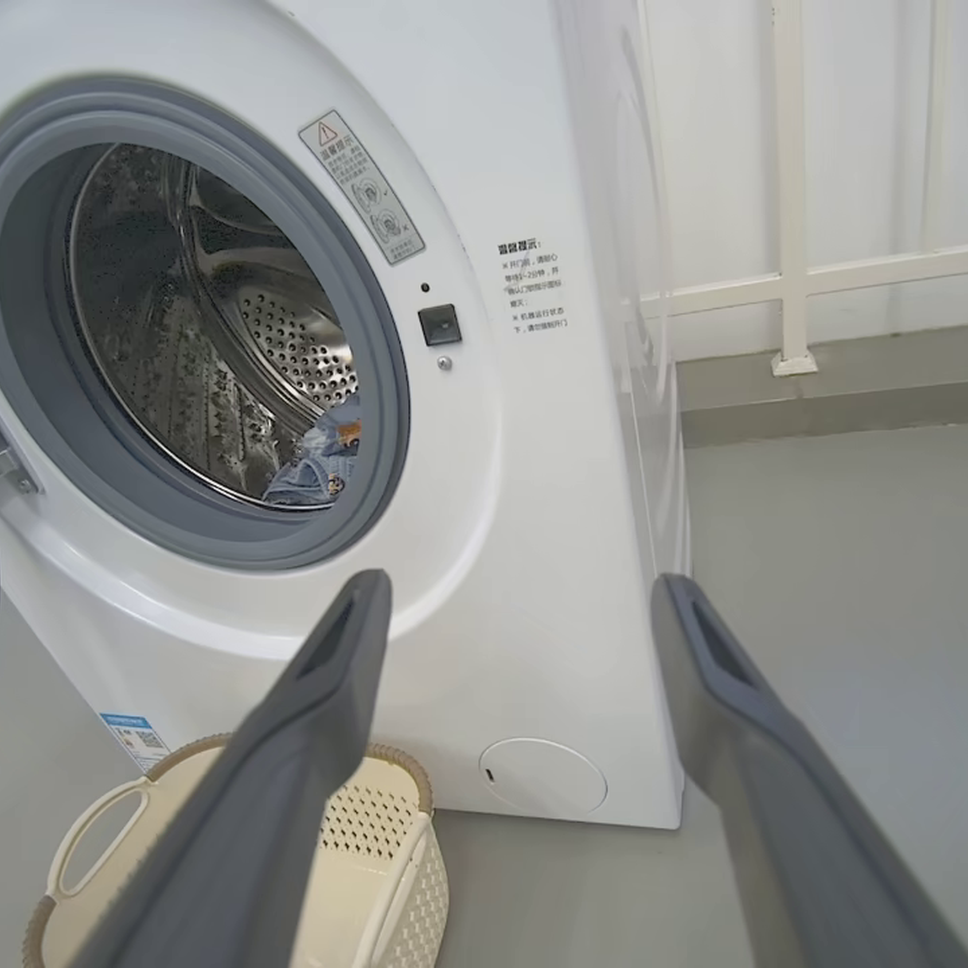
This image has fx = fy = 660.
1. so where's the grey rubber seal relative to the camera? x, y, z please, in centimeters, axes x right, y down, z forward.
(-23.9, -20.9, 37.0)
